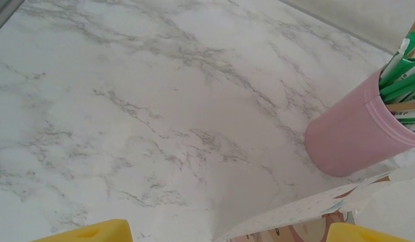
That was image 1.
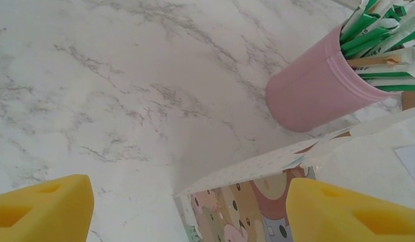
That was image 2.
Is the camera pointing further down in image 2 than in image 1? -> Yes
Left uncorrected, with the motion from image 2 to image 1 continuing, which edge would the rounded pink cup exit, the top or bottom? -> Bottom
